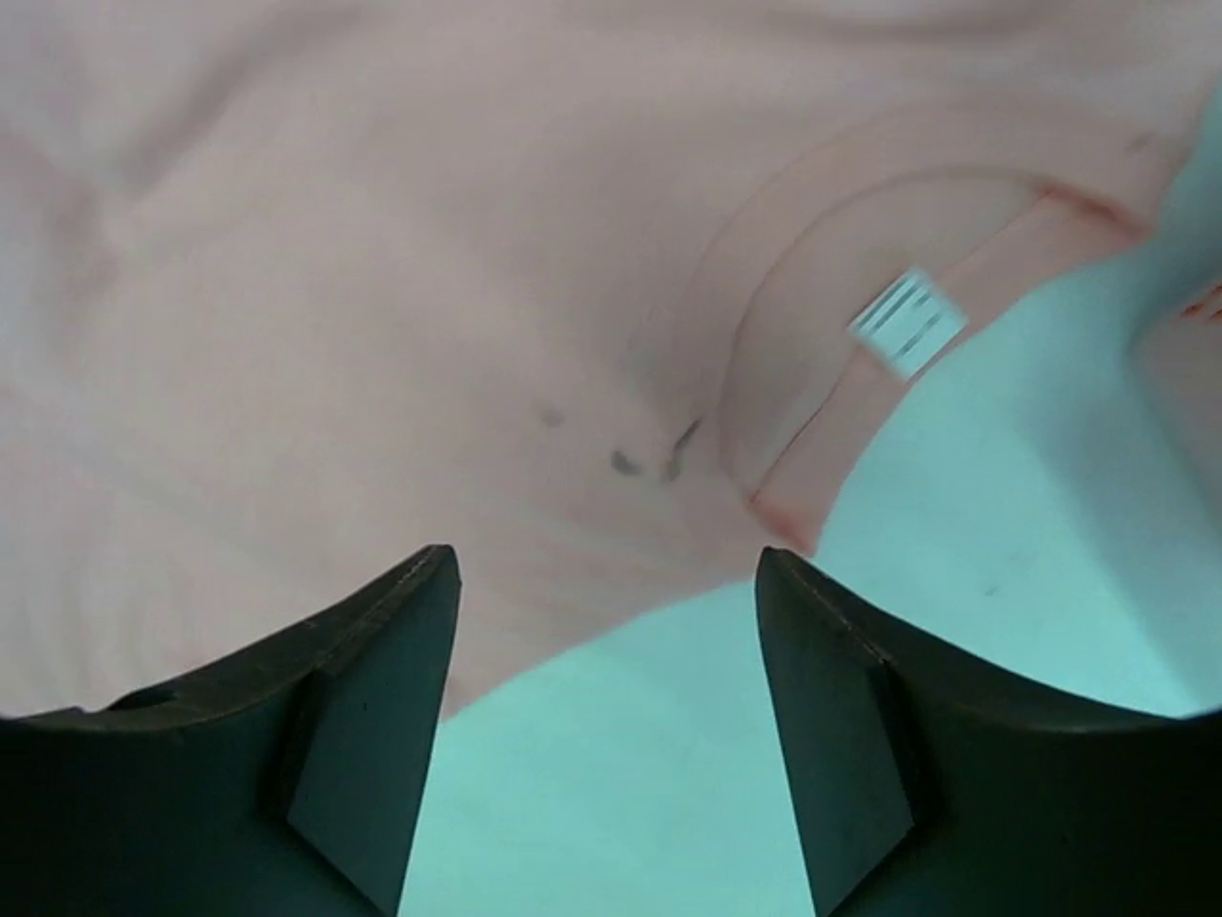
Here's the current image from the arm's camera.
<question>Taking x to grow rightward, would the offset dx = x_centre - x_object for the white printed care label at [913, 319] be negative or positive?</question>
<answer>negative</answer>
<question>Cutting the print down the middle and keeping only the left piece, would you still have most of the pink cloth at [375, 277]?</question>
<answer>yes</answer>
